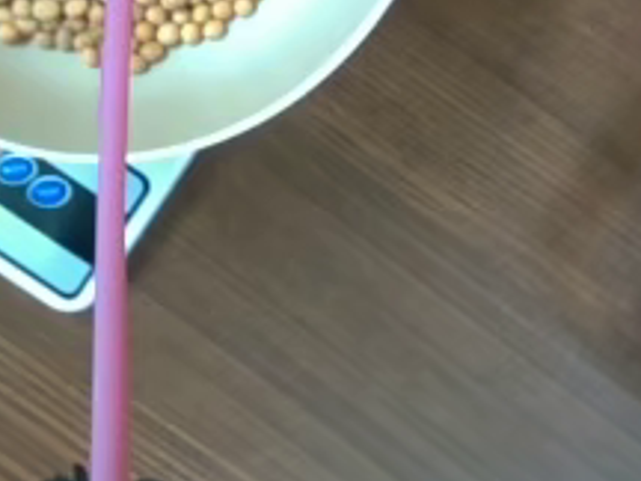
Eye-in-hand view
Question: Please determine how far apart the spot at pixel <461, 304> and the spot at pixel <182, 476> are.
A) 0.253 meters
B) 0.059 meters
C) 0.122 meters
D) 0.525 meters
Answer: C) 0.122 meters

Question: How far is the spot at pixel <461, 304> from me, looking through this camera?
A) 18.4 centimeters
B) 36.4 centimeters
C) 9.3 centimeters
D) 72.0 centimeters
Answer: B) 36.4 centimeters

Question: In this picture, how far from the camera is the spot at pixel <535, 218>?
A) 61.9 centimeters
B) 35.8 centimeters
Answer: B) 35.8 centimeters

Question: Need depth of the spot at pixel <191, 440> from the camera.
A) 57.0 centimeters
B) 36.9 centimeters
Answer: B) 36.9 centimeters

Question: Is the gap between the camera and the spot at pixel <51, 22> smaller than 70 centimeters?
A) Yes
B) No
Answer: A) Yes

